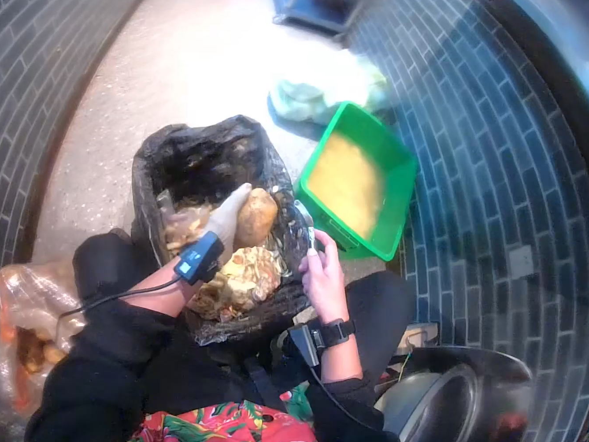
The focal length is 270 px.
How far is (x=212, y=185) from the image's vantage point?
815 millimetres

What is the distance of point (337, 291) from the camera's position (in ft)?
1.260

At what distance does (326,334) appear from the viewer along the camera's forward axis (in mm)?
366

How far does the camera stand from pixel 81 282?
0.986 ft

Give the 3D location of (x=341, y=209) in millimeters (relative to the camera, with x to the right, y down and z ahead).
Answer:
(171, -40, 978)

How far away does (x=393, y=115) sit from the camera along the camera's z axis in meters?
1.138

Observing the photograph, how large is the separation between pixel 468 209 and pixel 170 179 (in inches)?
37.47

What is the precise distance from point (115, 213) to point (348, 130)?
0.920 metres

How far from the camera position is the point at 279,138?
1160 millimetres

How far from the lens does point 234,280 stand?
72.6 centimetres

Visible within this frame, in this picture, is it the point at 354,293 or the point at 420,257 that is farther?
the point at 420,257

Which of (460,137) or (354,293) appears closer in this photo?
(354,293)

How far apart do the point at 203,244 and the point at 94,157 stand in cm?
77.5

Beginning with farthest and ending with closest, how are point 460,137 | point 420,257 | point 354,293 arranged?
point 420,257 > point 460,137 > point 354,293

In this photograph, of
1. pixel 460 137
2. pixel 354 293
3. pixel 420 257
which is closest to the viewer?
pixel 354 293

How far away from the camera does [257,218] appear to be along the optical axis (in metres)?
0.421

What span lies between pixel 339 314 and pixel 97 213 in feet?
2.632

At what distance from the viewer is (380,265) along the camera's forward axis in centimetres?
107.2

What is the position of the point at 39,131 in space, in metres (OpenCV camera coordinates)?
(-0.766, -0.275, 0.514)

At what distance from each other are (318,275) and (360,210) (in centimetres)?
66.5

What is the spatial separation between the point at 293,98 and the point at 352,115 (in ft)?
0.790

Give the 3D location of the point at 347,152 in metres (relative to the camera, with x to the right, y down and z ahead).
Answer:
(0.221, -0.276, 1.069)
